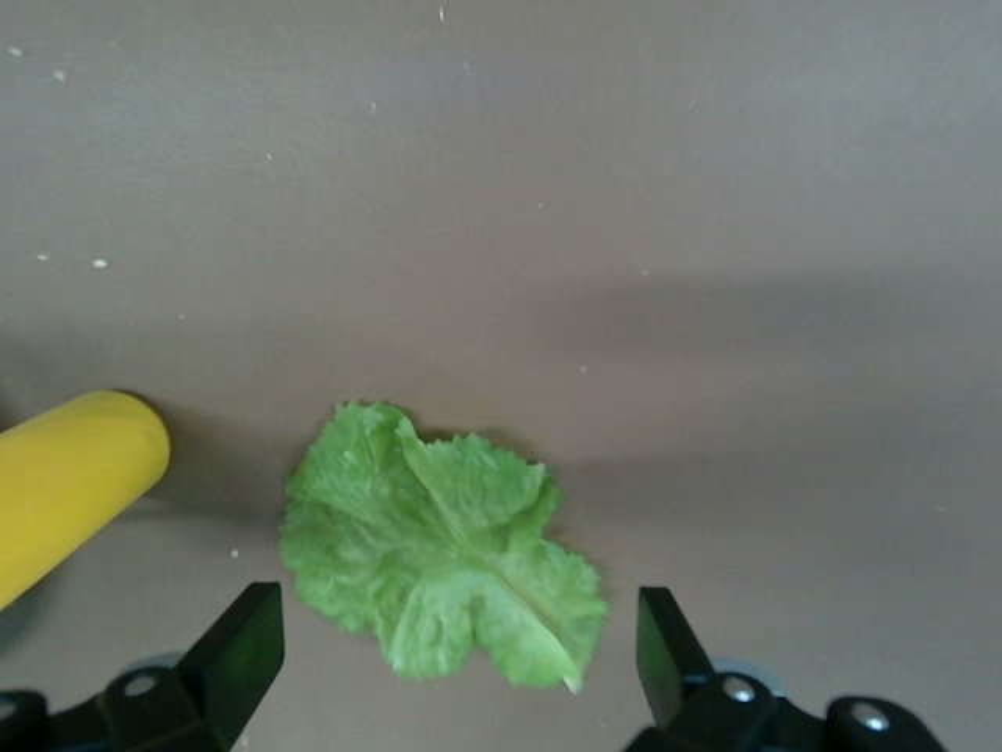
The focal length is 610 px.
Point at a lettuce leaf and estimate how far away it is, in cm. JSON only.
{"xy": [415, 544], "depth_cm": 26.3}
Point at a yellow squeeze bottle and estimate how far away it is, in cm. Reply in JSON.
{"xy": [82, 461], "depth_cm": 20.7}
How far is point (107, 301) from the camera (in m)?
0.244
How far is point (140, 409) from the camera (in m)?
0.244
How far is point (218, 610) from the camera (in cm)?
28.4
